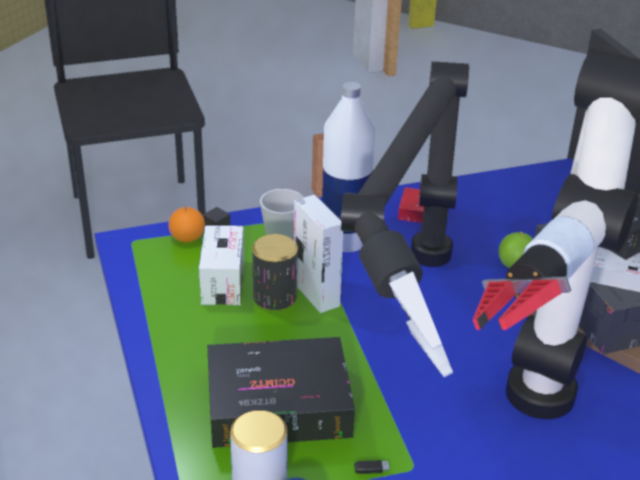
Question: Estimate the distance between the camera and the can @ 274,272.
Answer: 1.64 m

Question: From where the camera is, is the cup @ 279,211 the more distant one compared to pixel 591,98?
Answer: yes

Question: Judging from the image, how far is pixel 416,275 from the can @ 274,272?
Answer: 0.32 m

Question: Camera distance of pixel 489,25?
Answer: 4.91 m

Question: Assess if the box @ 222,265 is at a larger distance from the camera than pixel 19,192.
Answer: no

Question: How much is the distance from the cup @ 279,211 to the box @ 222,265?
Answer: 0.23 m

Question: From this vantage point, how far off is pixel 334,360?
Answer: 1.51 m

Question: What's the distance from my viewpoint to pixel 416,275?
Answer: 1.40 m

